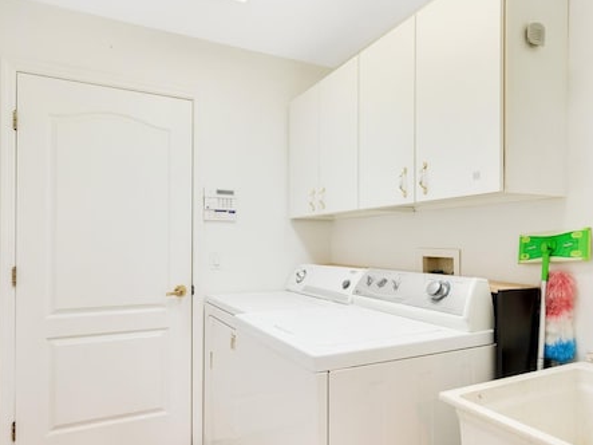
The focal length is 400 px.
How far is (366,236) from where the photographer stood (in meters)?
2.45

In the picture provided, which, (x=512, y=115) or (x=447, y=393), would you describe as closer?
(x=447, y=393)

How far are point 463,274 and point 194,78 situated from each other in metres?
1.85

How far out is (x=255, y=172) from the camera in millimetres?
2563

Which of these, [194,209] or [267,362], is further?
[194,209]

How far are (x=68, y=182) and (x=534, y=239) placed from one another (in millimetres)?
2170

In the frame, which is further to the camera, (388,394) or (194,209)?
(194,209)

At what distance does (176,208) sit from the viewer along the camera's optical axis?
2.32 meters

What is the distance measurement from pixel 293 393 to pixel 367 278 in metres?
0.86

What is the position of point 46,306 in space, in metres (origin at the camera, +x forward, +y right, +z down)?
(2.03, -1.28, 0.43)

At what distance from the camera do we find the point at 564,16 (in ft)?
4.74

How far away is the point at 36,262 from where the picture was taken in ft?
6.60

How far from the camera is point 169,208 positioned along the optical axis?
7.56 feet

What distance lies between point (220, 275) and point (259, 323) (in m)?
0.98

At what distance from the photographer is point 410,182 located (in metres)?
1.66

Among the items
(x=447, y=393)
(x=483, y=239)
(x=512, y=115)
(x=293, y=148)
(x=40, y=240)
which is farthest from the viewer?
(x=293, y=148)

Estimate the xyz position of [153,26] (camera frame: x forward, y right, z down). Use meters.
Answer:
(2.30, -0.81, -1.10)

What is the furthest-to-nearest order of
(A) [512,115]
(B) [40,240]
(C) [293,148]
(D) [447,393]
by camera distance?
(C) [293,148] > (B) [40,240] > (A) [512,115] > (D) [447,393]

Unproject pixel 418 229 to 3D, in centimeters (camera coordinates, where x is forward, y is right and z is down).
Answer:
(207, 63, 4)

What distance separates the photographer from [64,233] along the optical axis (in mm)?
2071

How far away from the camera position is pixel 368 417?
114cm

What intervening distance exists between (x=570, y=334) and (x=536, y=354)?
158mm

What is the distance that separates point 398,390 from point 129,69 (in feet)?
6.97
